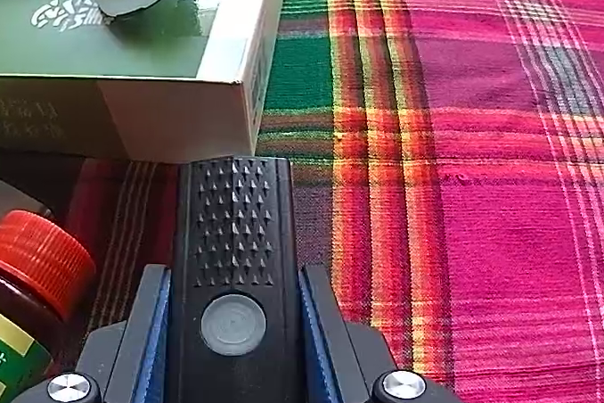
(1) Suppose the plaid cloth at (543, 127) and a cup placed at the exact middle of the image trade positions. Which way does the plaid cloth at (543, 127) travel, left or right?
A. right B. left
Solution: B.
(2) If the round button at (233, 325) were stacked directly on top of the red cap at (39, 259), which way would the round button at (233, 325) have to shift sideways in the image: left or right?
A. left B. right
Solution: A.
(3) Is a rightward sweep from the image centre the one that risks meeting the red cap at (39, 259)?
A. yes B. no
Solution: B.
